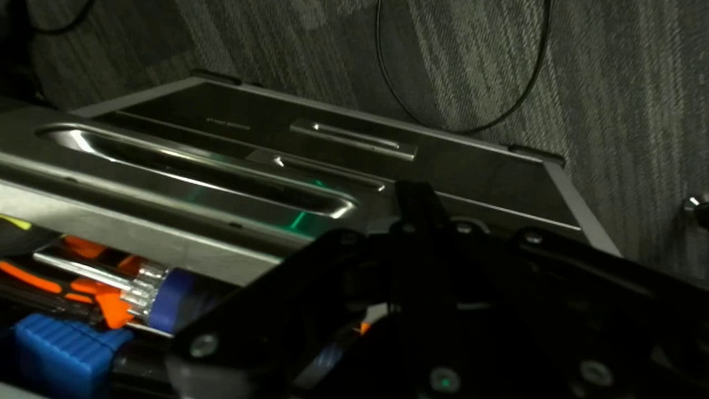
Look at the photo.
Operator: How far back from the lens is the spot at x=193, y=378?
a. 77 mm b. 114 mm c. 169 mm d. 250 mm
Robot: a
